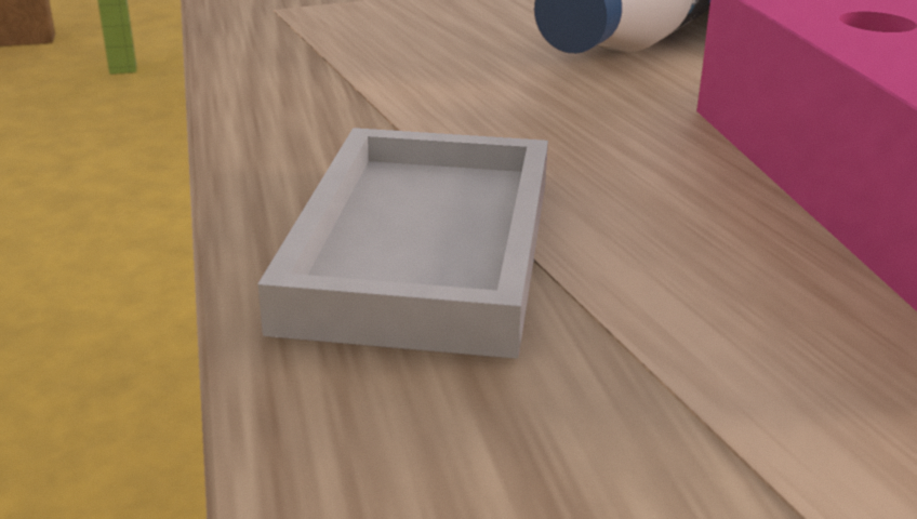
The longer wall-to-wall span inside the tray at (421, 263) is 8.2 cm.
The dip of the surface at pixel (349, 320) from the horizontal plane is 90°.
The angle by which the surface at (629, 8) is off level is 90°.
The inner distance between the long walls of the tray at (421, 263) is 4.7 cm.
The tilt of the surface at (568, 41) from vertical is 0°.
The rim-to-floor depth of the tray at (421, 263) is 0.8 cm.
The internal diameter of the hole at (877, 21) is 2.2 cm.
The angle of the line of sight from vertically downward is 61°.
